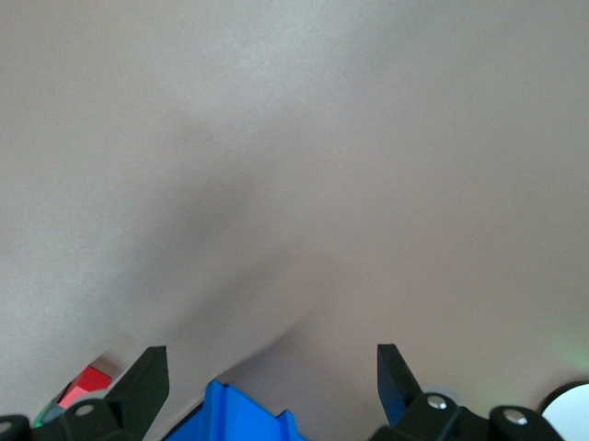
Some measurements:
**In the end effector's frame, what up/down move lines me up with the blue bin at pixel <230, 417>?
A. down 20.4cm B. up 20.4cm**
A

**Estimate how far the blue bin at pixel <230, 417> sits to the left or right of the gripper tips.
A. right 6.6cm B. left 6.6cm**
B

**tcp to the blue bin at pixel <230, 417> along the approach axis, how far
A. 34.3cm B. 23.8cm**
B

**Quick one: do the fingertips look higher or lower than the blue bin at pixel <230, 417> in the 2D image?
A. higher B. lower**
A

